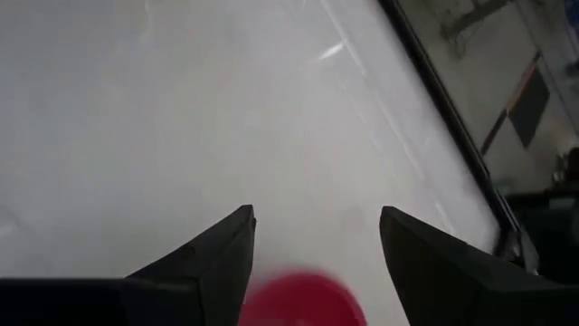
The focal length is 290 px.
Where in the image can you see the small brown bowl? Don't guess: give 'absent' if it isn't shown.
absent
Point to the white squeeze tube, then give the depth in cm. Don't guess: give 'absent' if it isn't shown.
absent
